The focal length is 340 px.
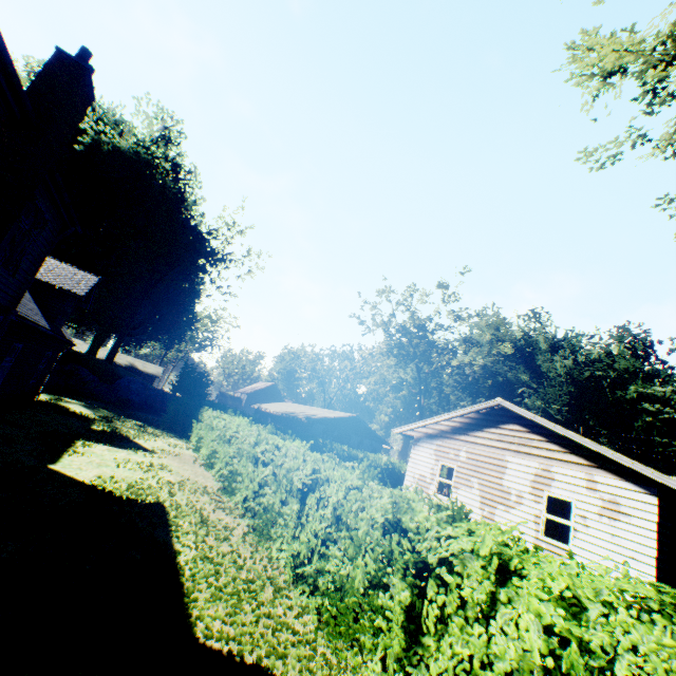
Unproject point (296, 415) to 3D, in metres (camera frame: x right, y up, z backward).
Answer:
(-4.74, -8.83, -38.44)

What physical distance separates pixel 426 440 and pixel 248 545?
39.8 feet

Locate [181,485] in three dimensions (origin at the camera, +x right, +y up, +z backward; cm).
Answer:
(-489, -459, -1054)

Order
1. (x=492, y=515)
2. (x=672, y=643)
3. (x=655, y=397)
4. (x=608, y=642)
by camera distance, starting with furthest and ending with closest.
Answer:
1. (x=655, y=397)
2. (x=492, y=515)
3. (x=608, y=642)
4. (x=672, y=643)

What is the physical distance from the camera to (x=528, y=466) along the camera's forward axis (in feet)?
43.0

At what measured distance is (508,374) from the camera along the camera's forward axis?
6262 centimetres

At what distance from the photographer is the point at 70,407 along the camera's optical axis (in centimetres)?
1828

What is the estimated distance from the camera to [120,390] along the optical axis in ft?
101

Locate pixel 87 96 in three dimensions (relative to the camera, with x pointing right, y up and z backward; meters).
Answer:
(-5.83, 5.61, -7.85)

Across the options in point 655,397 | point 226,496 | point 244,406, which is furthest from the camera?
point 244,406

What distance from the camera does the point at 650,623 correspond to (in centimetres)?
325

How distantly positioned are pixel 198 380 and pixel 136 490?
25379mm

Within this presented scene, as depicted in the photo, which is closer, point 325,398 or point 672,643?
point 672,643

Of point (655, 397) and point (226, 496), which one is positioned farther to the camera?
point (655, 397)

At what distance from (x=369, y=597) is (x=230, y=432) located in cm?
1022

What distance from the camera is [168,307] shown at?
5378 cm

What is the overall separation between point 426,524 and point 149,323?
65.7 metres

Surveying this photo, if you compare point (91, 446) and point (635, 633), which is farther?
point (91, 446)

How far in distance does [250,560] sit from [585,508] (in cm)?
1082

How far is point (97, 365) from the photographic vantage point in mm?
30922

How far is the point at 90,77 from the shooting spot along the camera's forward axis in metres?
7.60

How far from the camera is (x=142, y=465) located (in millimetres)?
11742

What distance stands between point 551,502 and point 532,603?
2217cm
